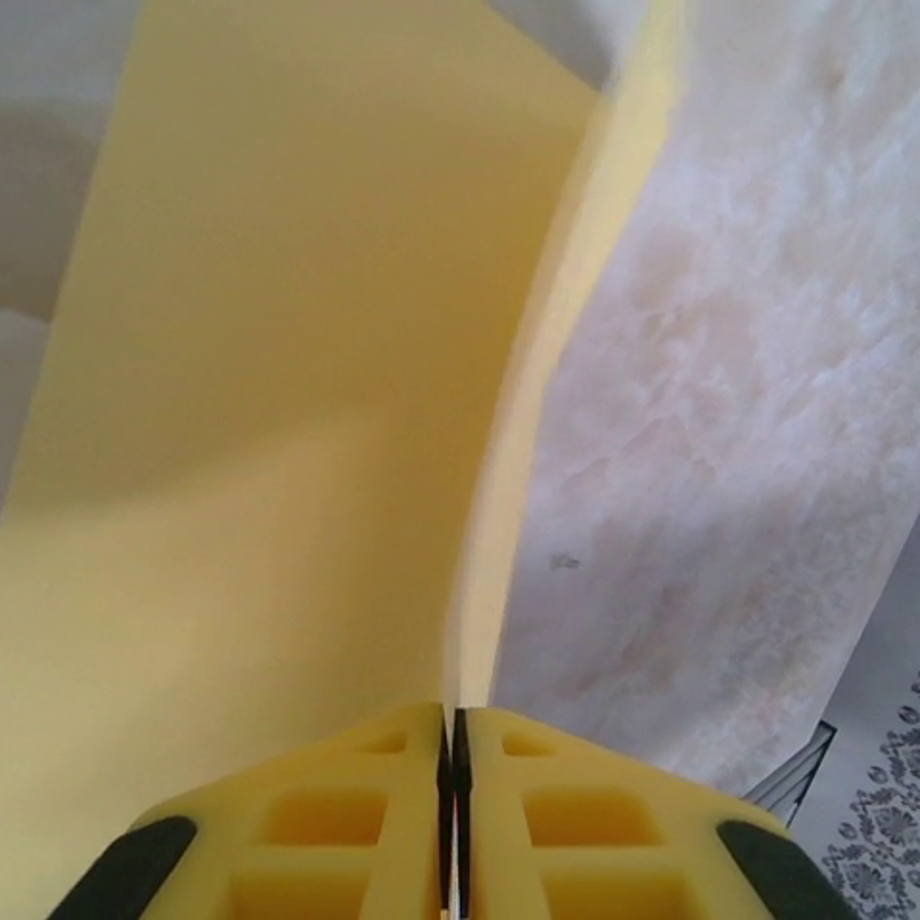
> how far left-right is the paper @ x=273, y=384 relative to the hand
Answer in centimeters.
left 3.0
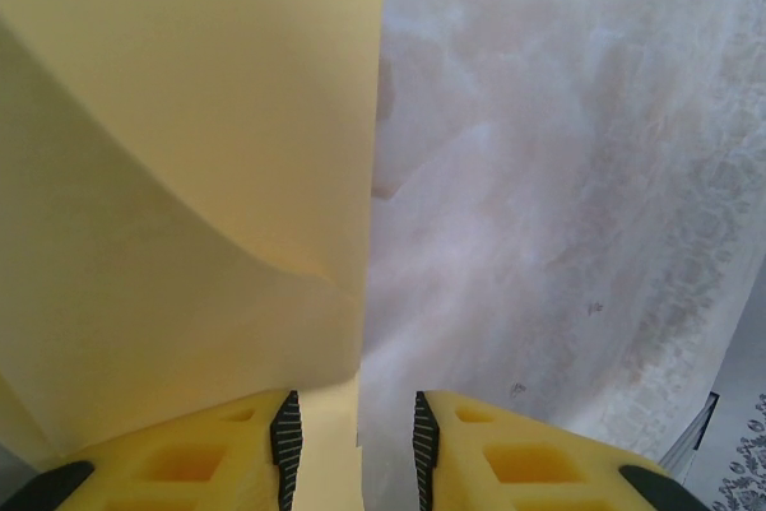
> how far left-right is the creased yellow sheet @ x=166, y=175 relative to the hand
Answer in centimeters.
left 2.4
